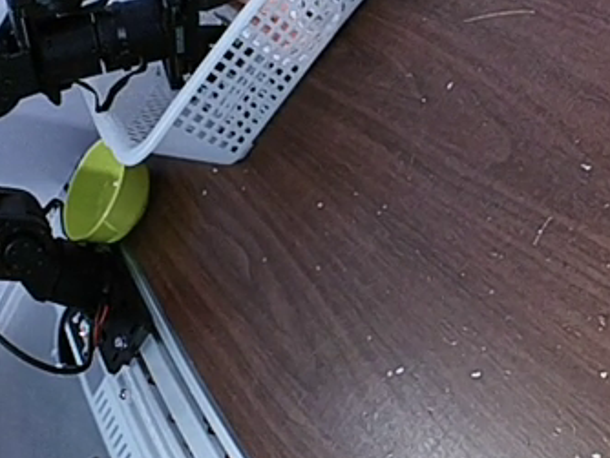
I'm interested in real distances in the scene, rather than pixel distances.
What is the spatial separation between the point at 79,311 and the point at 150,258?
0.093 meters

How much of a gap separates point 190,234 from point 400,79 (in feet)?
0.760

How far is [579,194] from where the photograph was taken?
31.8 centimetres

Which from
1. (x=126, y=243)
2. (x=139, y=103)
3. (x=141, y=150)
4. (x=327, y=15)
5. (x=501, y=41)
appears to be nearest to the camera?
(x=501, y=41)

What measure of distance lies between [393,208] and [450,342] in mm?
102

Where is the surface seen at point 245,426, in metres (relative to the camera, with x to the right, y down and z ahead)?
(-0.044, 0.141, 0.430)

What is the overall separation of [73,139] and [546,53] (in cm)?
58.5

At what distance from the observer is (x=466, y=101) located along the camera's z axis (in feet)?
1.287

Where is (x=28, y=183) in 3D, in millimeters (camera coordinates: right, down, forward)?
(-353, -52, 737)

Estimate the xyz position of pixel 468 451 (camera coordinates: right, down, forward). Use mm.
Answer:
(86, 123, 315)

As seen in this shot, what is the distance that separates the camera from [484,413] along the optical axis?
12.47 inches

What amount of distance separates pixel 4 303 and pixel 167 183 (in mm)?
355

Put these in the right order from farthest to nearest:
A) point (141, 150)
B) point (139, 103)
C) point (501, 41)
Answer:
point (139, 103)
point (141, 150)
point (501, 41)

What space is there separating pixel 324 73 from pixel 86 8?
0.662 feet

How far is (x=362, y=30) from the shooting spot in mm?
486

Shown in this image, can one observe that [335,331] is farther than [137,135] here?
No

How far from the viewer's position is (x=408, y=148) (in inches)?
16.24

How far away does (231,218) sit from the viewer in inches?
20.25

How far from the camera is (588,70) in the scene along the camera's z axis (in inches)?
13.24

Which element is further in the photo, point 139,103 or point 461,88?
point 139,103

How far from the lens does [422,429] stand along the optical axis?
1.110 ft

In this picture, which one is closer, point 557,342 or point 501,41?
point 557,342

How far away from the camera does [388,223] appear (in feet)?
1.324
